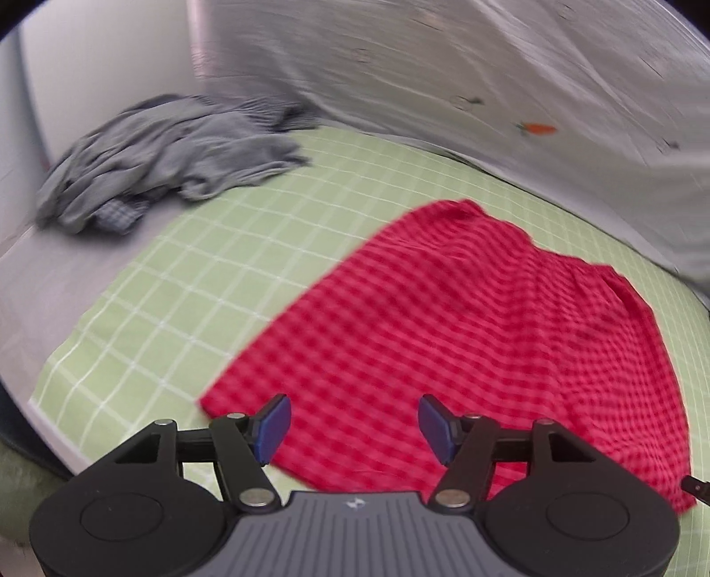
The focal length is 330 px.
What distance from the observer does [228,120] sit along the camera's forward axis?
41.0 cm

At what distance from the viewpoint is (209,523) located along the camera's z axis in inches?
1.92

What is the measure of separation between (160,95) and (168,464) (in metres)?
0.601

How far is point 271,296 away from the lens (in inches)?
12.03

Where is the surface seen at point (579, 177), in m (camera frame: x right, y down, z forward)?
(0.428, -0.271, 0.479)

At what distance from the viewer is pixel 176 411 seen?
0.743 ft

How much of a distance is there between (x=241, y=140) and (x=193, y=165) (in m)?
0.081

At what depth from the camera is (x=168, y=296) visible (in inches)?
11.38

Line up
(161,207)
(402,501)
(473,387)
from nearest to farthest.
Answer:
(402,501) < (473,387) < (161,207)

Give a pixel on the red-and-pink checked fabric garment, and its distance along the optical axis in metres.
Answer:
[466, 337], 0.293 metres

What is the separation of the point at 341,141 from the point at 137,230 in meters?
0.370

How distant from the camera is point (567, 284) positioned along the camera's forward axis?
1.180 feet

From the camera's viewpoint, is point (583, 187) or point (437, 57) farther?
point (583, 187)

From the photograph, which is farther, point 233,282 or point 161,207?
point 161,207

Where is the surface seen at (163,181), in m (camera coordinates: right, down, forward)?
(-0.250, -0.182, 0.355)

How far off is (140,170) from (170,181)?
47mm

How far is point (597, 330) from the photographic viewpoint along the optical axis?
0.324 m

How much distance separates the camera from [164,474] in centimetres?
6.0
